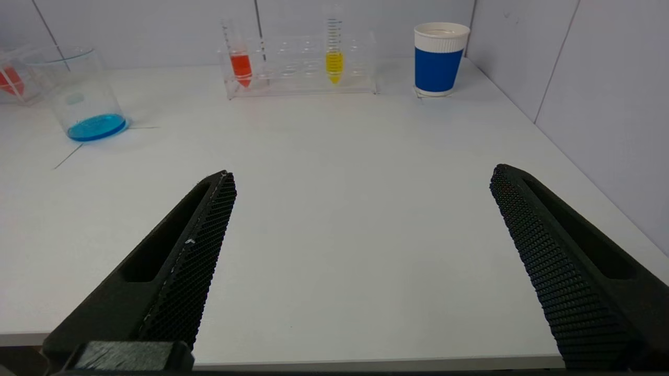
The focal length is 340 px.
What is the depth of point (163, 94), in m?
0.566
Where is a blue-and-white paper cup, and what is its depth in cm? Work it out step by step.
Pixel: (440, 37)
Opposite edges: (442, 22), (442, 95)
Apparent size = 95 - 22 = 73 px
Real size ≈ 10.7 cm
Distance = focal length * real size / apparent size = 340 * 10.7 / 73 = 49.8 cm
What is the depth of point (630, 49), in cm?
29.6
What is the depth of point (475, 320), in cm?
22.8
